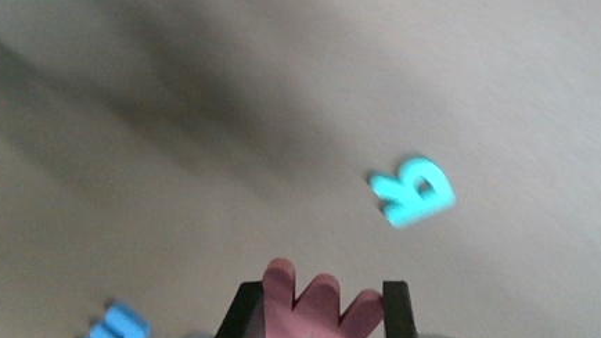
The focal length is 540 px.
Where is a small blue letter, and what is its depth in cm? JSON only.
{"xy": [421, 193], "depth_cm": 26.4}
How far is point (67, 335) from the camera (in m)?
0.288
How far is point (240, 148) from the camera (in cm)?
26.8
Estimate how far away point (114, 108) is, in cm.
26.7
